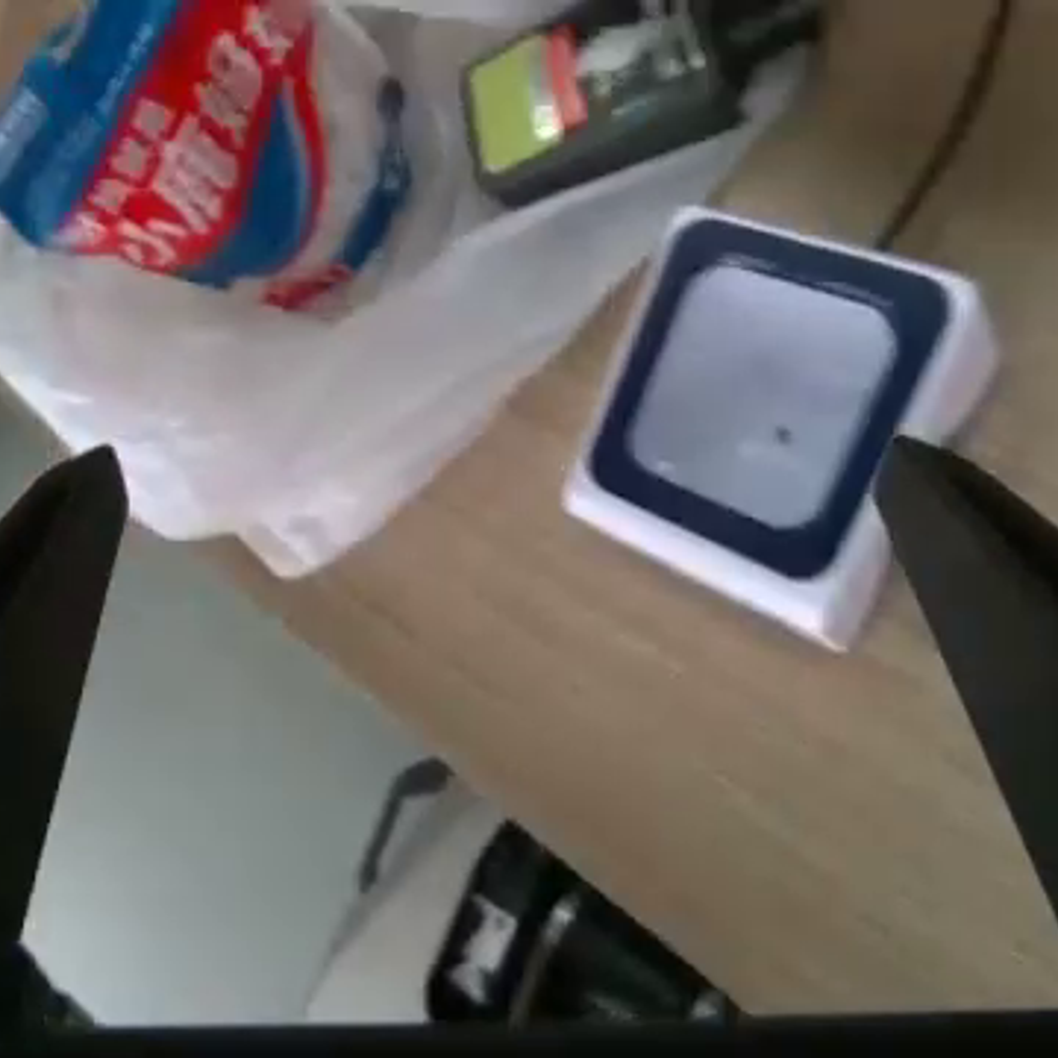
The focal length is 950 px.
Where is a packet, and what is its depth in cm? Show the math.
Pixel: (189, 148)
Opposite edges: (14, 83), (411, 181)
Size in pixels = sqrt((411 - 14)**2 + (181 - 83)**2) = 409 px
True size ~ 17.2 cm
Distance from the camera = focal length * true size / size in pixels = 950 * 17.2 / 409 = 40.0 cm
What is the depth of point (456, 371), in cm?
36.6
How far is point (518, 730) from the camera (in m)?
0.361
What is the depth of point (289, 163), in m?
0.412
